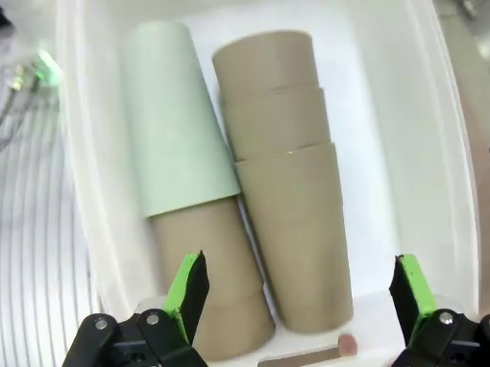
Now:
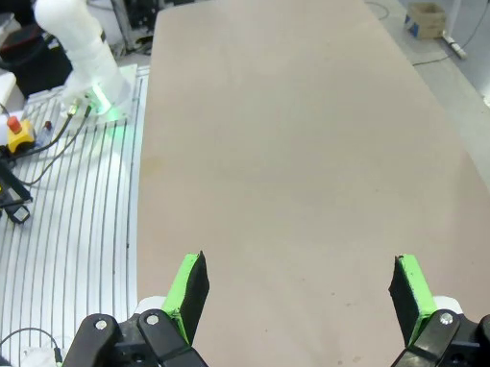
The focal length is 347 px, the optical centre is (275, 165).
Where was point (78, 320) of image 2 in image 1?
[43, 357]
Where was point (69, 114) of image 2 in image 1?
[13, 89]
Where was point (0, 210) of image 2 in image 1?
out of view
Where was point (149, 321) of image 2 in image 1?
on the gripper
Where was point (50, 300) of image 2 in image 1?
[10, 330]
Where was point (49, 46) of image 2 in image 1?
out of view
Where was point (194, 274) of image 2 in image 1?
on the gripper
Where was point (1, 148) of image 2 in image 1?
out of view
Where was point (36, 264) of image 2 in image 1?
out of view
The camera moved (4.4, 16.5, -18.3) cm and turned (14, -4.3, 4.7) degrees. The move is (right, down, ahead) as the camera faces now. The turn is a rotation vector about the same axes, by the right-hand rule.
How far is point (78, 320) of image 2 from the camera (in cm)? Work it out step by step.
Same point in image 1: (43, 357)
Lens distortion: too large to triangulate
Depth by eye: about 55.9 cm
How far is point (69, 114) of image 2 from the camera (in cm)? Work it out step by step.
Same point in image 1: (13, 89)
Lens distortion: too large to triangulate
Depth by eye: about 80.7 cm
